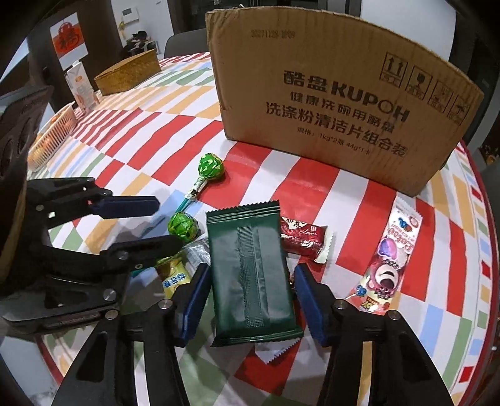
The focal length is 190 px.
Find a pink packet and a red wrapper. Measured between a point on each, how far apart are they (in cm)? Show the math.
Pink packet: at (375, 291), depth ≈ 11.4 cm
Red wrapper: at (302, 239), depth ≈ 13.2 cm
Offset in the image plane ≈ 6.9 cm
Depth offset = 13.2 - 11.4 = 1.8 cm
Distance = sqrt(offset in the image plane^2 + depth offset^2) = sqrt(6.9^2 + 1.8^2) = 7.1 cm
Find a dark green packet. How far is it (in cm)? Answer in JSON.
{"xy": [252, 294], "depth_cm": 10.4}
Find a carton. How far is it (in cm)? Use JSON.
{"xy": [339, 91], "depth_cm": 11.3}
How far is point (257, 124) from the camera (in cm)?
17.9
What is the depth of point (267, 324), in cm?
9.5
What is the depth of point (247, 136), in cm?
19.8
